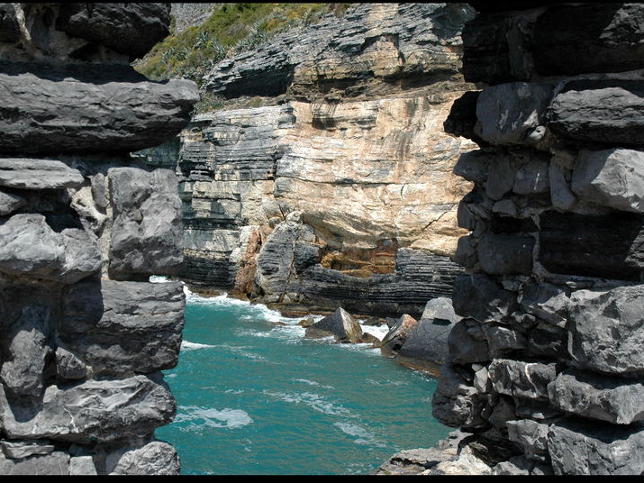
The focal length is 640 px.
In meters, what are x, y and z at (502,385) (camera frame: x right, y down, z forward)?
(1.12, 0.89, 3.97)

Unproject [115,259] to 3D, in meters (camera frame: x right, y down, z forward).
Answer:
(-0.97, 0.08, 3.00)

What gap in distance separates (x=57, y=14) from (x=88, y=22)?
159 mm

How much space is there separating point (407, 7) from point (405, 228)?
703 centimetres

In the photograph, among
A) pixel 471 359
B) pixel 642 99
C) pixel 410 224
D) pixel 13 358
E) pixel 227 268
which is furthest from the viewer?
pixel 227 268

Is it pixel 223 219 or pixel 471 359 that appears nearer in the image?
pixel 471 359

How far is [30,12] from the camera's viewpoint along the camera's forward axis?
2.86 m

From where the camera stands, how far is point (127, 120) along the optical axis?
9.76 feet

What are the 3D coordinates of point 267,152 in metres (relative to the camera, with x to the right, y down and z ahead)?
(-1.80, -2.91, 20.97)

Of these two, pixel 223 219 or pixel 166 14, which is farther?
pixel 223 219

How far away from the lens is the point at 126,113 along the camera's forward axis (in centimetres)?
297

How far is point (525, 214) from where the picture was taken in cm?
395

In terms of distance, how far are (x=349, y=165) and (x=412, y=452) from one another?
15.2m

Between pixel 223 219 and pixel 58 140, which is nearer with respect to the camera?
pixel 58 140

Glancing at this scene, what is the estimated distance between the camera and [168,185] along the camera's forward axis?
313cm

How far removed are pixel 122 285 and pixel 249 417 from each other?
6413 millimetres

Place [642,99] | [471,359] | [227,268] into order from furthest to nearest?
[227,268] → [471,359] → [642,99]

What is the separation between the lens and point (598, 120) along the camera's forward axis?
336cm

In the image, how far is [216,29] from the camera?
3178cm

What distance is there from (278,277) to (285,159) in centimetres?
383

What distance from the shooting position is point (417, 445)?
8.15 meters

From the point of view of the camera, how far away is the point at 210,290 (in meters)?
21.6

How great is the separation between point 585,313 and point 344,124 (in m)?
17.0
